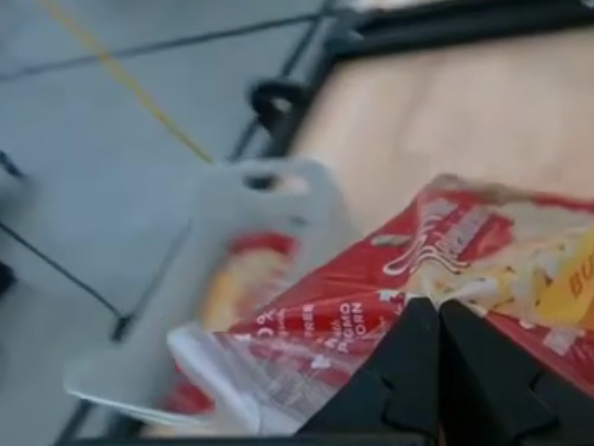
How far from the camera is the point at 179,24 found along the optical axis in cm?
340.6

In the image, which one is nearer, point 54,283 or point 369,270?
point 369,270

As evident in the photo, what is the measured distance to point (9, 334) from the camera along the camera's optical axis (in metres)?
2.113

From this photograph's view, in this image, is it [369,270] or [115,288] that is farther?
[115,288]

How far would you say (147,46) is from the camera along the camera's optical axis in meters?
3.416

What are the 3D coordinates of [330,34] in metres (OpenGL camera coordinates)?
(0.041, 0.223, -0.645)

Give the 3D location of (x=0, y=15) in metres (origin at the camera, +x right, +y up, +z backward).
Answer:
(-2.630, 1.867, -5.334)

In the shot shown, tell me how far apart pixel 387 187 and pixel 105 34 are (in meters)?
3.852

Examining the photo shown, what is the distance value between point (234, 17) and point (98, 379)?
3.037m

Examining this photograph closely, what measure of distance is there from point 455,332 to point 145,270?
6.477ft

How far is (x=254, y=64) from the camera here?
103.60 inches

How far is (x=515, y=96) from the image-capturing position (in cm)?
46.4

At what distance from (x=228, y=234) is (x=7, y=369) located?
1.837m

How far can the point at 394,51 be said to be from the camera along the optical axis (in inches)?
23.27

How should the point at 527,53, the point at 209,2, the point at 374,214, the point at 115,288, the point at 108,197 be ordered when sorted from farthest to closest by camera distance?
the point at 209,2 → the point at 108,197 → the point at 115,288 → the point at 527,53 → the point at 374,214

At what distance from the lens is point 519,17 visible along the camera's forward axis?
510mm

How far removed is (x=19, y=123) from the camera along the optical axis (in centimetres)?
343.7

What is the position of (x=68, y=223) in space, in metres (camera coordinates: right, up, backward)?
(-0.941, 0.000, -2.444)

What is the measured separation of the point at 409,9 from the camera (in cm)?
61.3

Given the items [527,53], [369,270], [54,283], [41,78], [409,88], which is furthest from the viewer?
[41,78]

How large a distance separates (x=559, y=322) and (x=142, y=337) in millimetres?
338

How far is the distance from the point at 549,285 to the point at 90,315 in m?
2.014

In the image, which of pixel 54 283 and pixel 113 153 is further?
pixel 113 153
